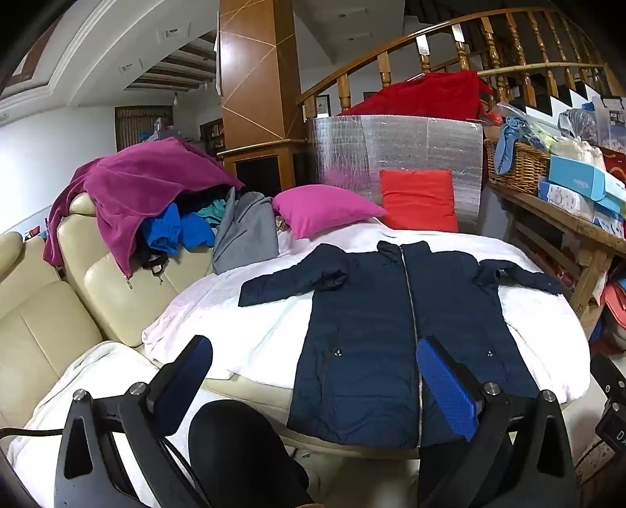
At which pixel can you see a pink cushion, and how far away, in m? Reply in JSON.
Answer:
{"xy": [324, 208], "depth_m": 0.860}

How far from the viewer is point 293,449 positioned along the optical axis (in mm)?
563

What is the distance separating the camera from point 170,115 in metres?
3.533

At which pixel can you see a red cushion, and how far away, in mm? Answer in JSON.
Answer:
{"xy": [418, 199], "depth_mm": 1108}

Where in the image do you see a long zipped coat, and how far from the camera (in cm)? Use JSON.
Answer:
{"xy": [395, 335], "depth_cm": 44.8}

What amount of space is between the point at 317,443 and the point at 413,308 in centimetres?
39.0

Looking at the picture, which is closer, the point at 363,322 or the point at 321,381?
the point at 321,381

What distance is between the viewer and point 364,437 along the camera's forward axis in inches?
12.74

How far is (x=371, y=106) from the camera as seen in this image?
3.514 feet

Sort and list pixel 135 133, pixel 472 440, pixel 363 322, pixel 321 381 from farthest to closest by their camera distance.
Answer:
pixel 135 133
pixel 363 322
pixel 321 381
pixel 472 440

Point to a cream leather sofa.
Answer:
(47, 328)

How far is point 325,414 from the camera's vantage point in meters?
0.361

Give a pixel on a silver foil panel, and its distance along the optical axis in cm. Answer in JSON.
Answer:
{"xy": [391, 148], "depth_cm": 115.8}

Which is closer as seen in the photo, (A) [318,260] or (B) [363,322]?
(B) [363,322]

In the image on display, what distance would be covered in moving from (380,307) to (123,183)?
826mm

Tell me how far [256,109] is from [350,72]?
1.998 ft

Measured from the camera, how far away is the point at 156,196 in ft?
1.978

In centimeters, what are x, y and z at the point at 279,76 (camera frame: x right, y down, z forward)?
(-17.4, -99.5, 93.9)

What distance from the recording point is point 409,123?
104.7 cm

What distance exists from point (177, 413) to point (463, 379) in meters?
0.108

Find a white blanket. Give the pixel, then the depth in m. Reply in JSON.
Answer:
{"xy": [243, 312], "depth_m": 0.589}

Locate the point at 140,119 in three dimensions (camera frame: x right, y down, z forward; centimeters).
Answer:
(-321.0, -278.2, 292.9)

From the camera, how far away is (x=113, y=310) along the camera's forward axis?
0.505m
